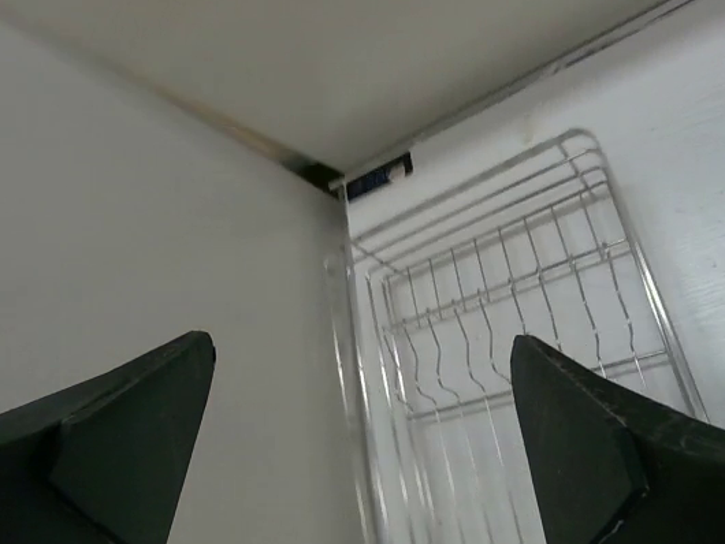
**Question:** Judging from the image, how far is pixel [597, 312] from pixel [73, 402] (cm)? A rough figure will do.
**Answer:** Roughly 50 centimeters.

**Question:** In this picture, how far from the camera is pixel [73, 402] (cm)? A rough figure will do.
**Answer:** Roughly 9 centimeters.

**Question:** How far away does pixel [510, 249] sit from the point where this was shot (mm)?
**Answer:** Roughly 586 millimeters.

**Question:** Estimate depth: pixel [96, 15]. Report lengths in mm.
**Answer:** Roughly 498 millimeters.

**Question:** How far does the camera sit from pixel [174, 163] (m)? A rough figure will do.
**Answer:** Roughly 0.59 meters.

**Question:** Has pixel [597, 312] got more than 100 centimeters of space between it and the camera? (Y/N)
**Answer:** N.

